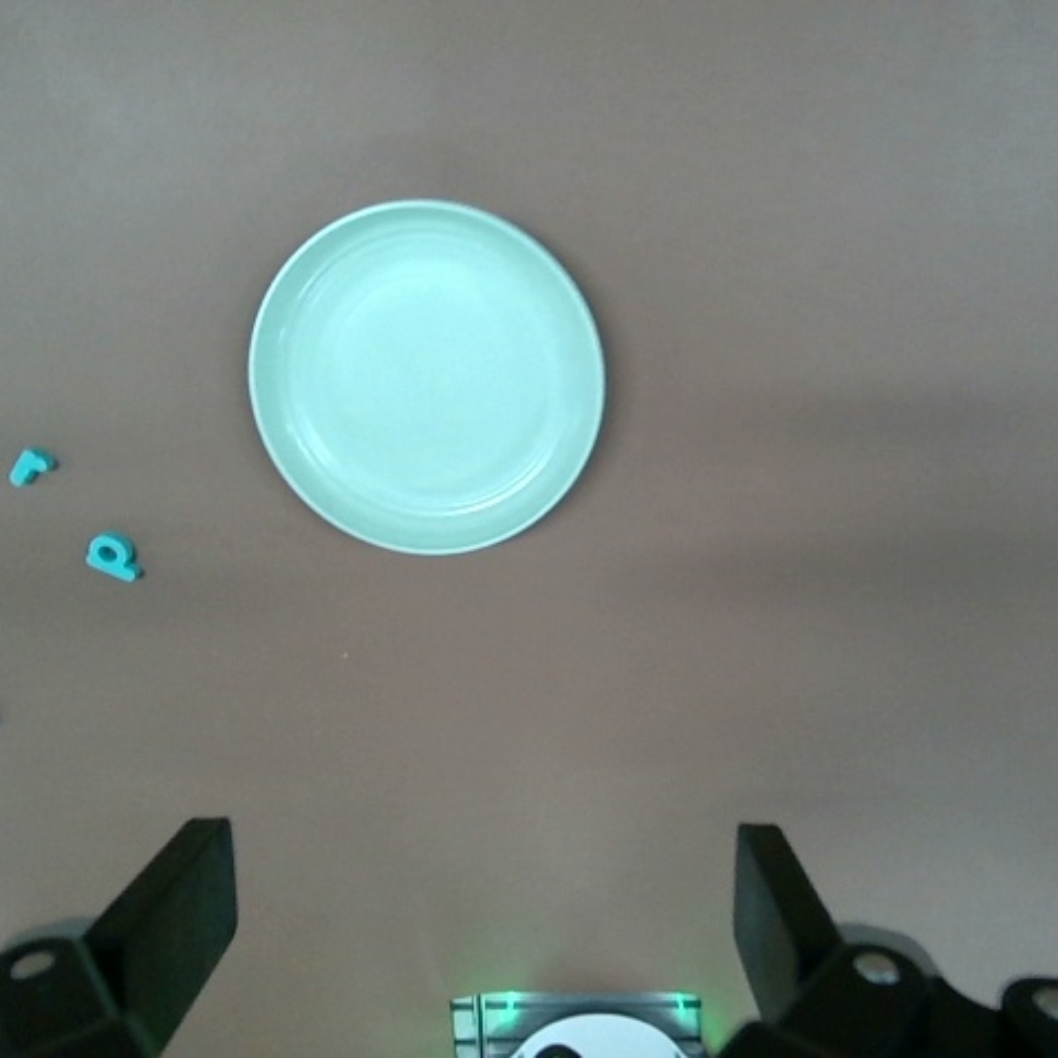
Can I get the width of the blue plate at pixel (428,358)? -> About 19.7 cm across.
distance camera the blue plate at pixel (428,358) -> I'd say 49.1 cm.
